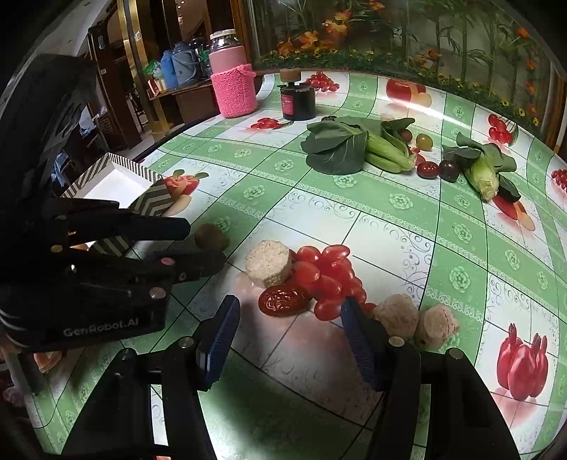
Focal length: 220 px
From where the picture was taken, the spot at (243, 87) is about 31.9 cm away.
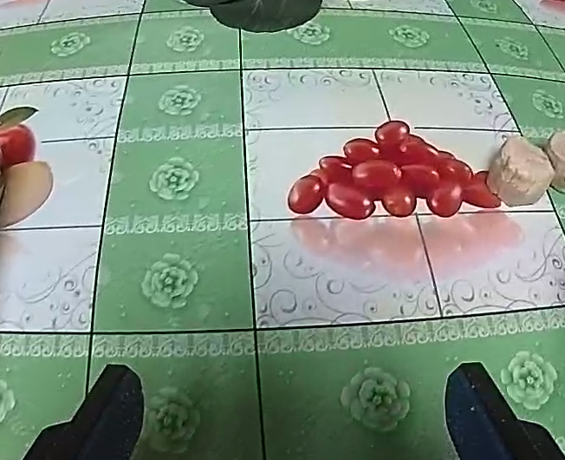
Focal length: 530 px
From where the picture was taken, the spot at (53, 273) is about 19.1 cm away.
